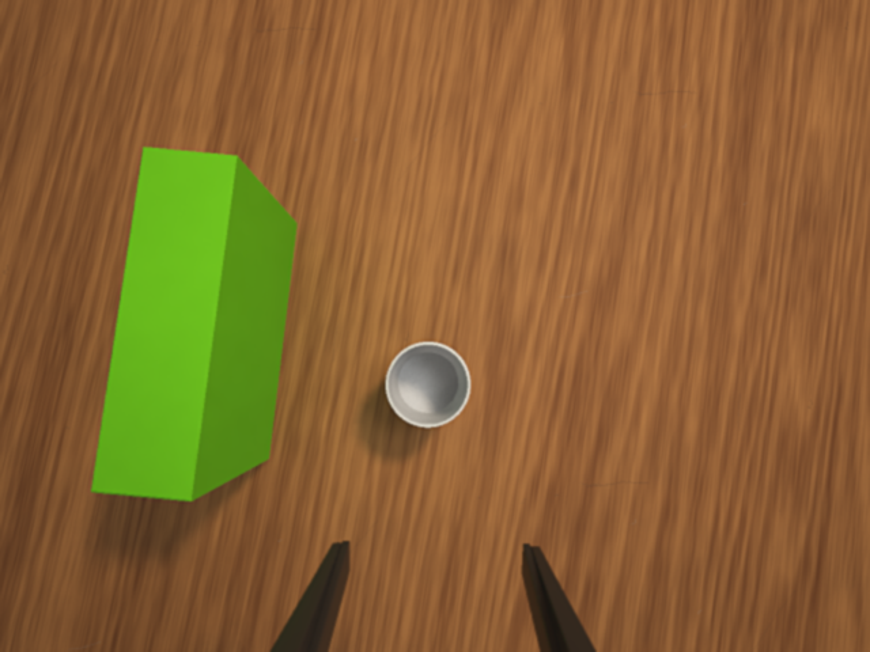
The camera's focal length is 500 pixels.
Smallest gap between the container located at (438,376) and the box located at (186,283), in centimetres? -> 6.6
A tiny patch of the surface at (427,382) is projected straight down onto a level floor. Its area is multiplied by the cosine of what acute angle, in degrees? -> 0
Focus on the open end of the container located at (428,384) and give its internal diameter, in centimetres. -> 4.0
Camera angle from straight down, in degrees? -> 5
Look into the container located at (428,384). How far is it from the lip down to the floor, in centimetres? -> 4.1
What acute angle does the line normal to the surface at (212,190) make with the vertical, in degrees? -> 0
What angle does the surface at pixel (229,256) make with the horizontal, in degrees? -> 88
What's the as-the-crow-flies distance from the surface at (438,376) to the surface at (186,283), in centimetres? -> 14.3
